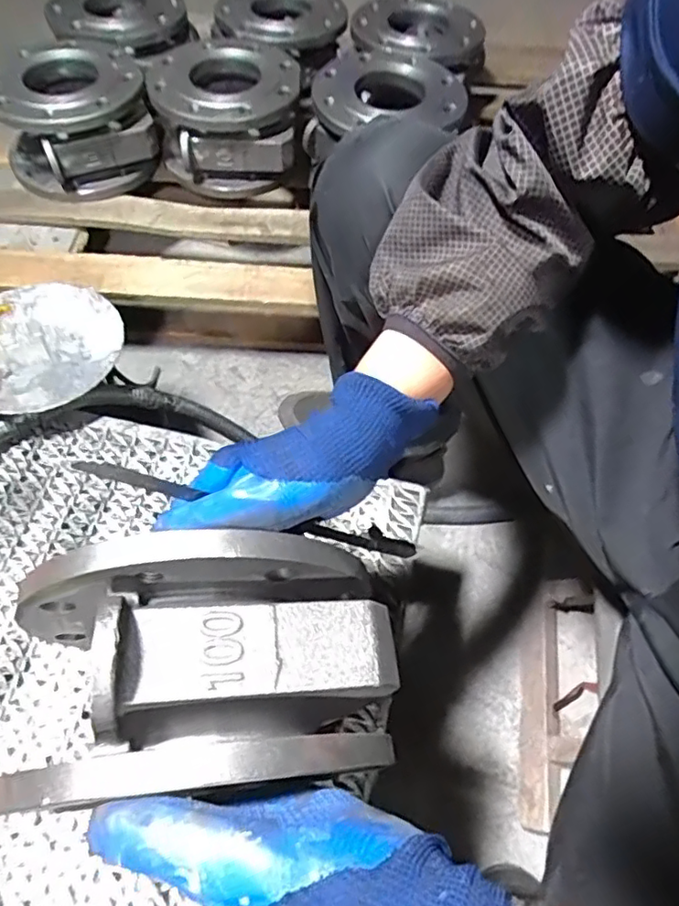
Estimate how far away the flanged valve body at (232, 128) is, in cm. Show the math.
Opposite edges: (222, 39), (223, 200)
Actual size ≈ 24.4 cm
Size in the image = √((223 - 222)² + (200 - 39)²) = 161 px
Focal length ≈ 580 px
Depth = focal length · actual size / size in the image = 580 · 24.4 / 161 = 87.9 cm
